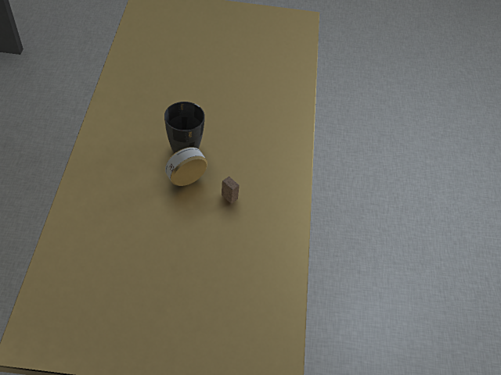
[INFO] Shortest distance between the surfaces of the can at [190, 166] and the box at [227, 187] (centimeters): 5.4
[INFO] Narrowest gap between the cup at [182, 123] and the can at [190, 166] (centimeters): 2.4
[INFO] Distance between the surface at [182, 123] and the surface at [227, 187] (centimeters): 20.2
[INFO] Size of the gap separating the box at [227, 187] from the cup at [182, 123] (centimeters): 11.1
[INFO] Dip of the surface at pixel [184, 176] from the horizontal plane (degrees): 90
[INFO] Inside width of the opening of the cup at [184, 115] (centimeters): 8.1
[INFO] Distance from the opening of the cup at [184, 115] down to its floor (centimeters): 9.8
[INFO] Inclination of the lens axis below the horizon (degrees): 53
